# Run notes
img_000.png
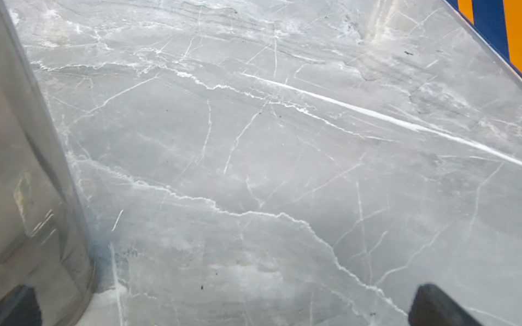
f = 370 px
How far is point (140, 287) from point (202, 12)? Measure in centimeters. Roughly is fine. about 22 cm
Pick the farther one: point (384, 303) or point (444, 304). point (384, 303)
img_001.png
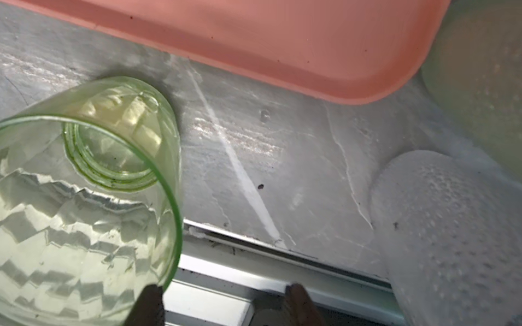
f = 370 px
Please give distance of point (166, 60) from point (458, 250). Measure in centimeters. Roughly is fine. about 14 cm
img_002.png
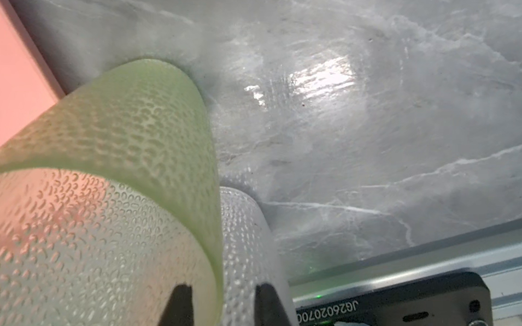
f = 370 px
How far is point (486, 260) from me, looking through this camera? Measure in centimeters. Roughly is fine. about 25 cm
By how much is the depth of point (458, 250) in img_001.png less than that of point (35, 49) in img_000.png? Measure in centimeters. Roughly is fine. 13 cm
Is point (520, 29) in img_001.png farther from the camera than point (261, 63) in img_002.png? no
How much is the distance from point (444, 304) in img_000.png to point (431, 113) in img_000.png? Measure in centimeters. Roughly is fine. about 19 cm
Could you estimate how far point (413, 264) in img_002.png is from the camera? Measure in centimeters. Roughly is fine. about 25 cm
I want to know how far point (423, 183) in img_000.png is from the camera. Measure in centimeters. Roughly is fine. about 22 cm
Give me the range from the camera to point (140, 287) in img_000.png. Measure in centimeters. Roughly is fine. about 18 cm
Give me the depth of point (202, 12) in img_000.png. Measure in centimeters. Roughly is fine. about 31 cm
